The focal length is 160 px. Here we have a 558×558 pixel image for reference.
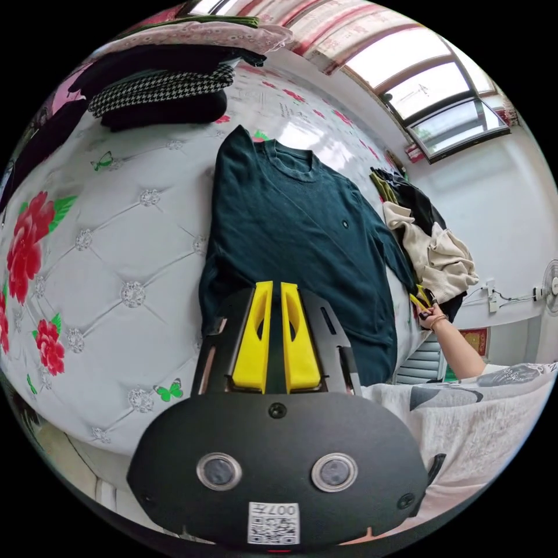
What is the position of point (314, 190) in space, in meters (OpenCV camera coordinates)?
(0.096, -0.263, 0.417)

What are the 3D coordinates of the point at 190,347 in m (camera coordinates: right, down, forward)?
(-0.134, 0.096, 0.212)

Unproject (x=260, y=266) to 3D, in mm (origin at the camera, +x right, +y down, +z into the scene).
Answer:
(-34, -29, 283)

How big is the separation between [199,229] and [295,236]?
0.19m

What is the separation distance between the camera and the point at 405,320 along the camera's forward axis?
59.1 cm

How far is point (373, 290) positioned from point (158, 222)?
1.778 ft

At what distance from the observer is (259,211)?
0.30 m

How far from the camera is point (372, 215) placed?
57.1 centimetres

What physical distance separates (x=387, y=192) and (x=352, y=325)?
85.2 centimetres

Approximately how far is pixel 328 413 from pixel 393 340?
57.8cm

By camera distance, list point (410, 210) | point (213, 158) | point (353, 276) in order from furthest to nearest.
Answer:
1. point (410, 210)
2. point (353, 276)
3. point (213, 158)

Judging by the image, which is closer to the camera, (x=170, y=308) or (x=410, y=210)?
(x=170, y=308)

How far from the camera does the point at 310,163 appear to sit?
0.44 meters

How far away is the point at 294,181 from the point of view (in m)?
0.38

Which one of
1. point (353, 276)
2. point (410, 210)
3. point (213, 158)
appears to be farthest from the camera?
point (410, 210)

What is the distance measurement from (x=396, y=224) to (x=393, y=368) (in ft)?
2.11

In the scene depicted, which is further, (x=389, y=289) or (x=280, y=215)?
(x=389, y=289)

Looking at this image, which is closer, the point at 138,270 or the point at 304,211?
the point at 138,270

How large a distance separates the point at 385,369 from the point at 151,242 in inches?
26.76

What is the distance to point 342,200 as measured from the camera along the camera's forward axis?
47.6cm

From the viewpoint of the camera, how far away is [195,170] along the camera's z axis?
0.26 meters

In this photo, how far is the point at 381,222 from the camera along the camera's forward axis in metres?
0.60

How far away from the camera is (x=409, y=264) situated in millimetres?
719
